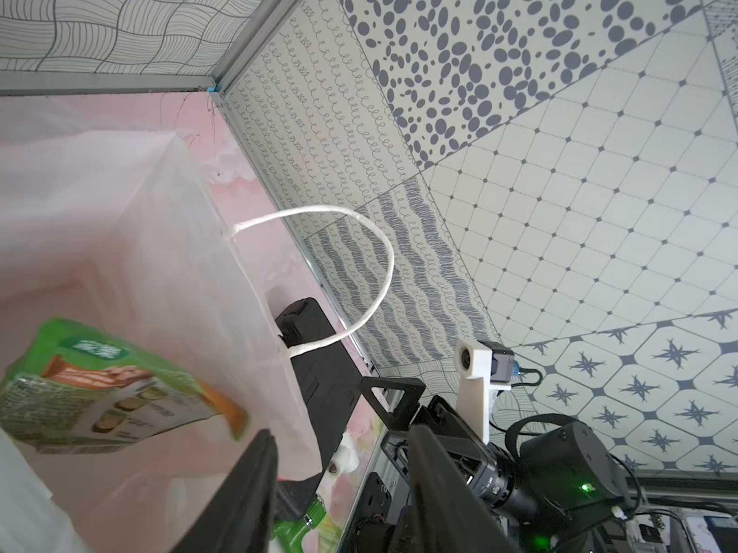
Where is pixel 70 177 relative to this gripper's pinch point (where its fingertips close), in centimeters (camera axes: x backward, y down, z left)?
(-6.1, -10.0, 15.7)

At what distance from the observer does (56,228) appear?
19.9 centimetres

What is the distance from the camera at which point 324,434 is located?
1.472 ft

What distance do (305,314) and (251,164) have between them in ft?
1.01

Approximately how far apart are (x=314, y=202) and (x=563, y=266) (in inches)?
18.16

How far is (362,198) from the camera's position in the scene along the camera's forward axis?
23.62 inches

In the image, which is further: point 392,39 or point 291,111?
point 291,111

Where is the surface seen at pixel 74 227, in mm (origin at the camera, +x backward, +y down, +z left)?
(-210, -34, 218)

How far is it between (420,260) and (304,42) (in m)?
0.42

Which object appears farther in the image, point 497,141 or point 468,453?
point 497,141

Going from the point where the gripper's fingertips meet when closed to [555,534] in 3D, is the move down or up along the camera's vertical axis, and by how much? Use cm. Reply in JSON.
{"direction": "down", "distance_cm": 18.3}

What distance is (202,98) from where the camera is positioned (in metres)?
0.52

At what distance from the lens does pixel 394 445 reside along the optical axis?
0.850 feet

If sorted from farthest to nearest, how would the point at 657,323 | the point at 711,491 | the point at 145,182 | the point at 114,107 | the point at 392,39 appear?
the point at 711,491 → the point at 657,323 → the point at 392,39 → the point at 114,107 → the point at 145,182

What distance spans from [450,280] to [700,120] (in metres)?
0.36

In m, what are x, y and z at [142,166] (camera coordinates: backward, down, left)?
(-0.180, -0.065, 0.141)

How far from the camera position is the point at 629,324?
0.52 m

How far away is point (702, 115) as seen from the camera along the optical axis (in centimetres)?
38.8

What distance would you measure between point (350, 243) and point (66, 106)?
1.547 feet

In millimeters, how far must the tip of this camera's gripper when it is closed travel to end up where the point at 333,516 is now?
508

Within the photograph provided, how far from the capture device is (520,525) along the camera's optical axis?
0.34 m

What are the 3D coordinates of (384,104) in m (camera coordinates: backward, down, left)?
(-0.512, -0.268, -0.024)

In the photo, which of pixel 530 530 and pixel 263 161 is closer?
pixel 530 530

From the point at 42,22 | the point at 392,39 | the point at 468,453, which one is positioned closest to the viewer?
the point at 468,453

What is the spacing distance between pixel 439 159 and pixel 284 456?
46.6 cm

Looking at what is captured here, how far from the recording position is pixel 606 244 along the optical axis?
0.48m

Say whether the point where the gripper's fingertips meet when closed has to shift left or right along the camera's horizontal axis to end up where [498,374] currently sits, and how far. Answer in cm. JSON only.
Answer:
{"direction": "right", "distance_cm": 13.3}
